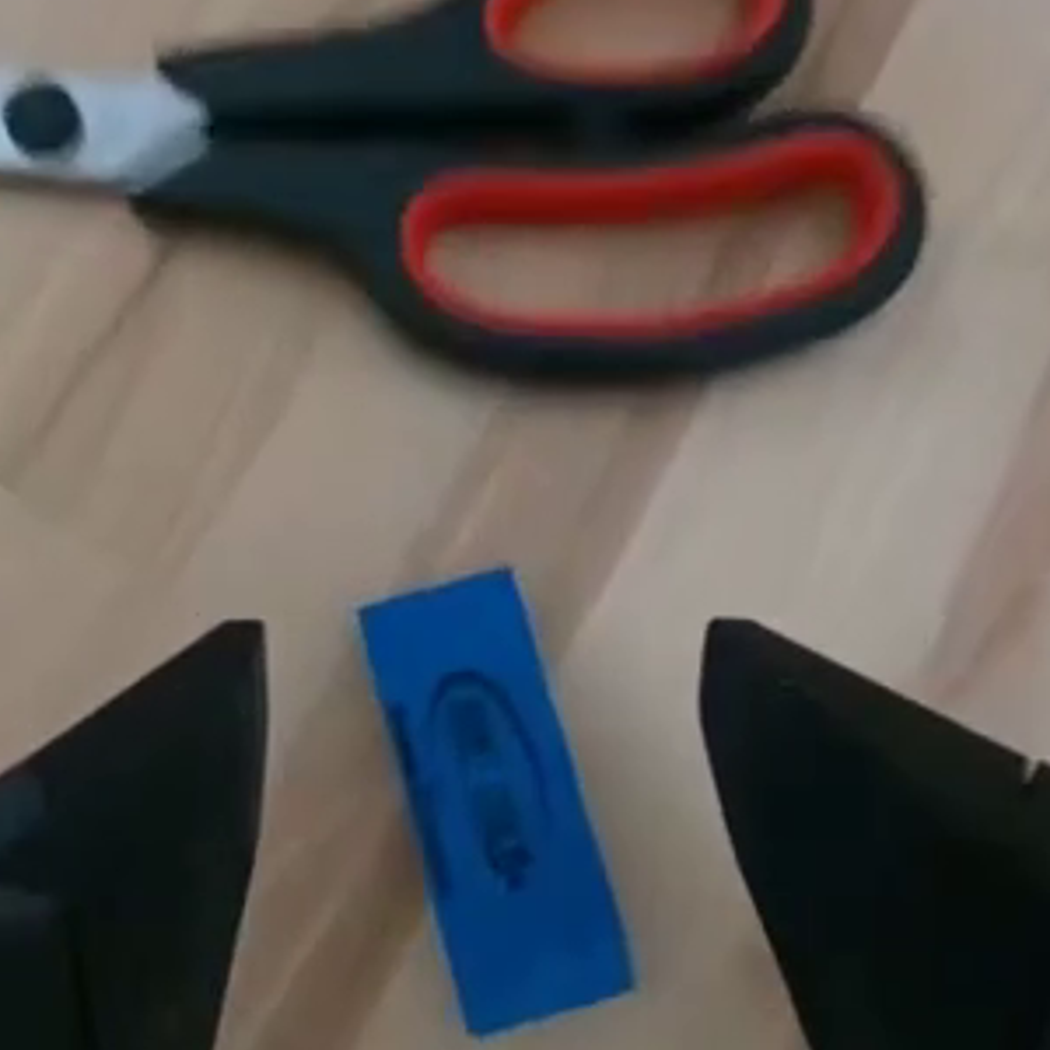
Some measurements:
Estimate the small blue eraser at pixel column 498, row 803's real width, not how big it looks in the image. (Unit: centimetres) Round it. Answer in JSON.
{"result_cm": 2}
